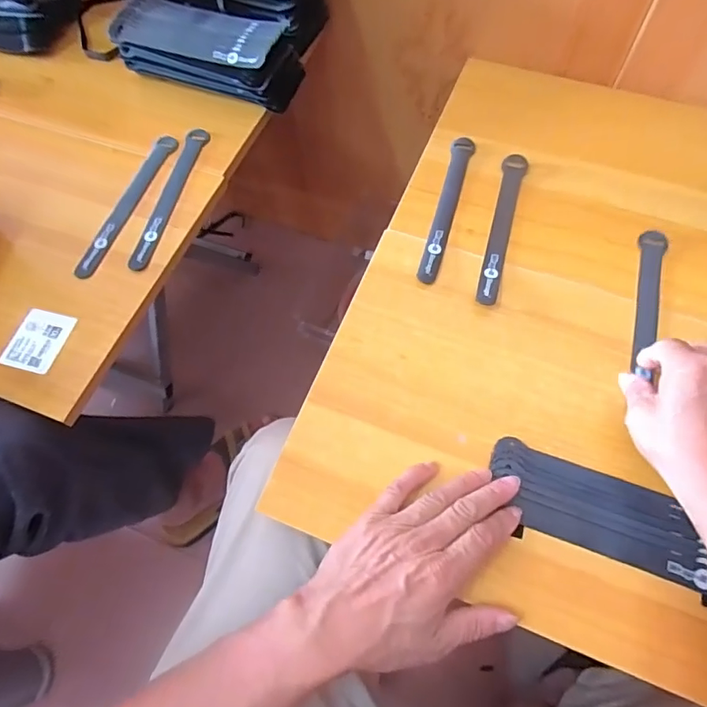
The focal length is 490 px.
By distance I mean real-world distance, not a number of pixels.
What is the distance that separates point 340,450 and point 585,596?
0.21m

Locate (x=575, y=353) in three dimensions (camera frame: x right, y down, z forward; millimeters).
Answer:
(198, 0, 434)

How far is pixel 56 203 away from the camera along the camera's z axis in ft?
1.89

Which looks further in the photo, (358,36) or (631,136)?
(358,36)

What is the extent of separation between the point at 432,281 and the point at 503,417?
147 mm

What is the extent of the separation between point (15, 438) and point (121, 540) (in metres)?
0.94

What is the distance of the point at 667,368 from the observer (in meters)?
0.35

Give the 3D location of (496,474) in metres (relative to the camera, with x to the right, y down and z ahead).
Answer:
(0.112, 0.095, 0.385)

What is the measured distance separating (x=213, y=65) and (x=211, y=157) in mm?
103

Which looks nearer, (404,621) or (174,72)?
(404,621)

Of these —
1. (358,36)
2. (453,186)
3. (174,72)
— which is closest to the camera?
(453,186)

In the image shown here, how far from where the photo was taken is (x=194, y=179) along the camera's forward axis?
0.54 meters

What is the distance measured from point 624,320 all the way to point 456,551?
26.8cm

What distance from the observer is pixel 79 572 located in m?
1.16

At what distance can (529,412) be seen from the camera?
409mm

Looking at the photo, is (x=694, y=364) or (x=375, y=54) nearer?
(x=694, y=364)

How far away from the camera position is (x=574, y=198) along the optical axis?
1.666 feet

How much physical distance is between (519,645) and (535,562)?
20.61 inches

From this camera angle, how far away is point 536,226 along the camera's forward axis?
1.637ft

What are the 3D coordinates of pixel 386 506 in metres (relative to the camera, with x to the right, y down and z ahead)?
(0.024, 0.114, 0.367)

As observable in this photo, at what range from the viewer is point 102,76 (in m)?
0.64

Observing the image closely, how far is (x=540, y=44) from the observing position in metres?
0.58

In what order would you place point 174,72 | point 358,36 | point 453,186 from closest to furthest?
point 453,186 < point 174,72 < point 358,36
